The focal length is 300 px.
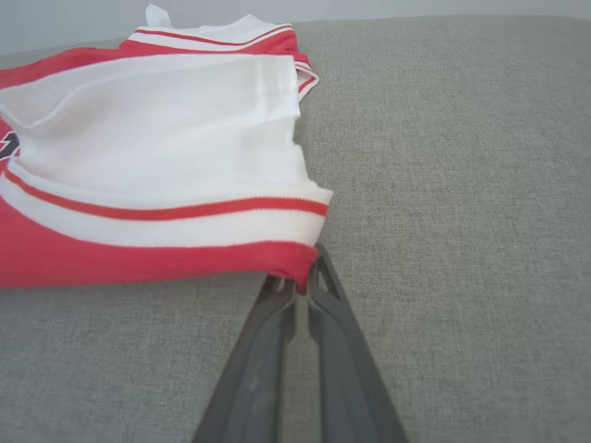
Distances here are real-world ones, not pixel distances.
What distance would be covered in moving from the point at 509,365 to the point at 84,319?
0.18 meters

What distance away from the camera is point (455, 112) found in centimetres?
18.8

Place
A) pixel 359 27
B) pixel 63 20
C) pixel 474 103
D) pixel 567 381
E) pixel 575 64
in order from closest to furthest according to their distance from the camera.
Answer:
pixel 567 381, pixel 474 103, pixel 575 64, pixel 359 27, pixel 63 20

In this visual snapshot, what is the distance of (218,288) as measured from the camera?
0.14 metres

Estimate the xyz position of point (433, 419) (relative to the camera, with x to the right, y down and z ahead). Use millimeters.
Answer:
(51, 73, 108)

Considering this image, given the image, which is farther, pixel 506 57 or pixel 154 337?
pixel 506 57

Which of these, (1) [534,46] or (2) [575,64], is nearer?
(2) [575,64]

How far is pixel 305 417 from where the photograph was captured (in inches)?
4.47

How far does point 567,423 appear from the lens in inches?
3.96

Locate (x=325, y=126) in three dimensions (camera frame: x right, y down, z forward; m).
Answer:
(0.019, -0.060, 0.189)

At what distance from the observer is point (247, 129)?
176mm

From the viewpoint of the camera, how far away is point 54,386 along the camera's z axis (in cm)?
13.0

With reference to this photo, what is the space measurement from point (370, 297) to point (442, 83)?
167mm

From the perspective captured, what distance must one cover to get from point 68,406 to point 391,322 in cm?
13.8

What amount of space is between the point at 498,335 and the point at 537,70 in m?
0.21

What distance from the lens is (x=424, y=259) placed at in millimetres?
136

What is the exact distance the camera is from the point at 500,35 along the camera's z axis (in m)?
0.25

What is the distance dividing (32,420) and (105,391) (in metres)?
0.03

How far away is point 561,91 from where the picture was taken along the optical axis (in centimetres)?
19.6

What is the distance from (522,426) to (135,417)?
0.15 metres

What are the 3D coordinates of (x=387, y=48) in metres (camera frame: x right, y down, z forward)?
(0.077, -0.144, 0.246)

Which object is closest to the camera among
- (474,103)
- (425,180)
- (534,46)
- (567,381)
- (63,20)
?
(567,381)

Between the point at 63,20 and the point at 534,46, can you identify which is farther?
the point at 63,20
